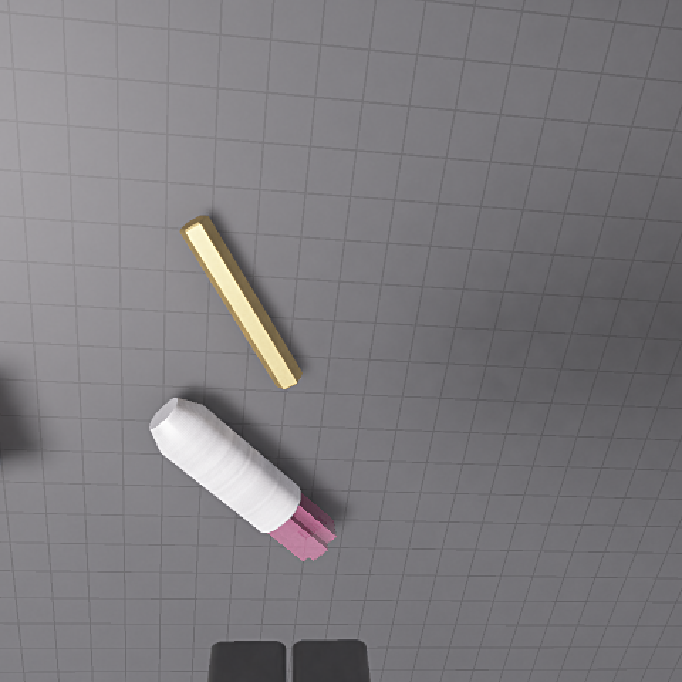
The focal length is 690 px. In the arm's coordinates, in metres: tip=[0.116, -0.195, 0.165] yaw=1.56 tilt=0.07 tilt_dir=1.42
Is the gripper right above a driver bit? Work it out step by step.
Driver bit: at (240, 300)
Going straight down, the gripper lands at: (265, 387)
Offset right in the picture ≈ -0.005 m
Offset up in the picture ≈ 0.025 m
Picture right, in the arm's axes = (cos(yaw), sin(yaw)) = (cos(1.56), sin(1.56)) = (0.011, 1.000)
Picture up, in the arm's axes = (-sin(yaw), cos(yaw)) = (-1.000, 0.011)
Move = offset right * picture right + offset up * picture up = -0.005 * (0.011, 1.000) + 0.025 * (-1.000, 0.011) = (-0.025, -0.005) m
New position = tip + move = (0.116, -0.195) + (-0.025, -0.005) = (0.091, -0.200) m
Length of the move = sqrt((-0.025)^2 + (-0.005)^2) = 0.025 m
Lined up (within 0.02 m)? 0.025 >= 0.02, so no
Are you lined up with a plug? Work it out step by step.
Plug: at (240, 478)
Going straight down, the gripper lands at: (265, 387)
Offset right in the picture ≈ -0.007 m
Offset up in the picture ≈ -0.018 m
Picture right, in the arm's axes = (cos(yaw), sin(yaw)) = (cos(1.56), sin(1.56)) = (0.011, 1.000)
Picture up, in the arm's axes = (-sin(yaw), cos(yaw)) = (-1.000, 0.011)
Move = offset right * picture right + offset up * picture up = -0.007 * (0.011, 1.000) + (-0.018) * (-1.000, 0.011) = (0.018, -0.007) m
New position = tip + move = (0.116, -0.195) + (0.018, -0.007) = (0.134, -0.202) m
Length of the move = sqrt(0.018^2 + (-0.007)^2) = 0.019 m
Lined up (within 0.02 m)? 0.019 < 0.02, so yes
